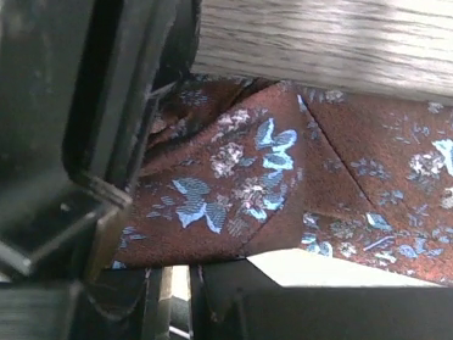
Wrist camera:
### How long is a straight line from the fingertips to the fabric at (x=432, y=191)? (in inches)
2.9

